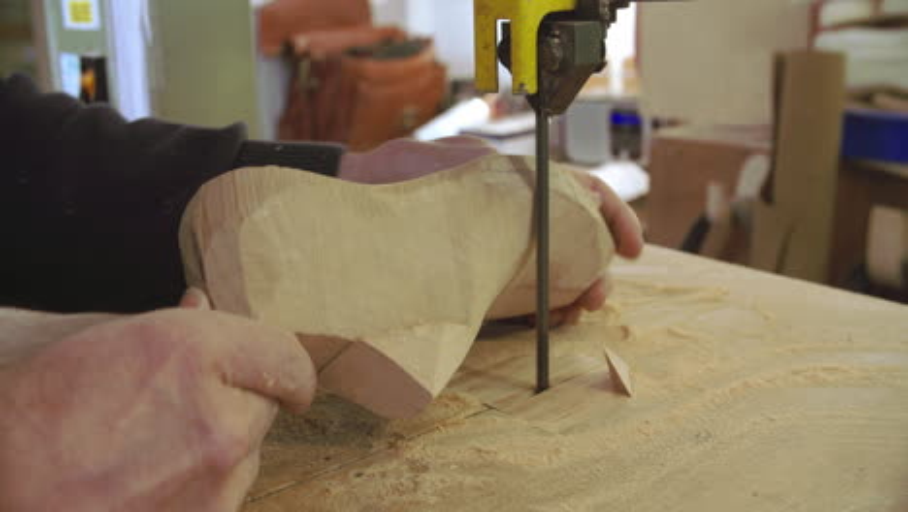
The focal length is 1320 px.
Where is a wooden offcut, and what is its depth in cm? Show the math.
Pixel: (390, 264)
Opposite edges: (189, 272), (612, 253)
Span in the image = sqrt((612 - 189)^2 + (272 - 253)^2) = 423 px
Actual span: about 22.0 cm
Distance from the camera = focal length * actual span / span in the image = 1320 * 22.0 / 423 = 68.7 cm
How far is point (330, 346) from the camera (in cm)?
67.3
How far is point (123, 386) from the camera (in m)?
0.575
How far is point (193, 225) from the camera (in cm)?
66.6
